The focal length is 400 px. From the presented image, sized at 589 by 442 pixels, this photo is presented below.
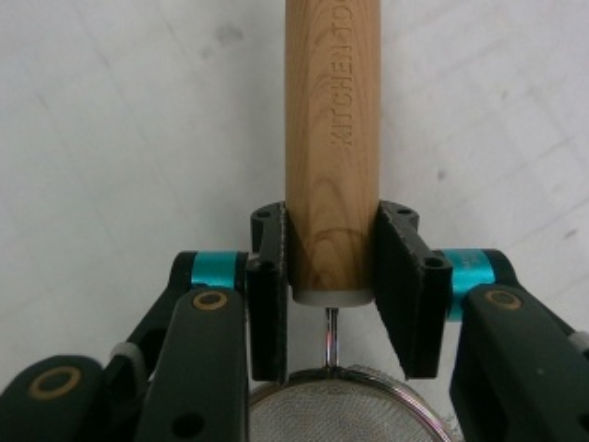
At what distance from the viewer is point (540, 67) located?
13.4cm

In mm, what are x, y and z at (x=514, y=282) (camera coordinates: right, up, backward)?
(41, -12, -75)

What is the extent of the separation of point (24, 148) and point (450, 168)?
0.451 ft

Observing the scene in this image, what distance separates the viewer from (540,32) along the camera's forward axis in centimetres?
13.5

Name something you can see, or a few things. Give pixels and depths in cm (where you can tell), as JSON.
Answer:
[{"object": "handle", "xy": [335, 139], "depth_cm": 9.1}, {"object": "wire mesh bowl", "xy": [341, 411]}]

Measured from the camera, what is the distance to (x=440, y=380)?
0.104 m

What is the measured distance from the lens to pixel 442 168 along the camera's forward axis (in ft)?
0.424

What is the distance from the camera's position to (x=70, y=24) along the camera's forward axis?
0.132 m

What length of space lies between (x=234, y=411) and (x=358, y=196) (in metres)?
0.058

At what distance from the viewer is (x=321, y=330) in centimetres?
12.3

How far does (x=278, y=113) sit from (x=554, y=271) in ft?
0.330

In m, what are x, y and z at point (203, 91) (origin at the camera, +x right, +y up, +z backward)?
(-0.030, 0.043, -0.130)

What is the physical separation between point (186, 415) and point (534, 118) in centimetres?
13.7

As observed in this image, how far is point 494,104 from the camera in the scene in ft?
0.433

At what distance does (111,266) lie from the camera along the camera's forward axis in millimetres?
124

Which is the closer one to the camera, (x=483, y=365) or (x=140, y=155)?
(x=483, y=365)

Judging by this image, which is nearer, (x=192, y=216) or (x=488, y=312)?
(x=488, y=312)
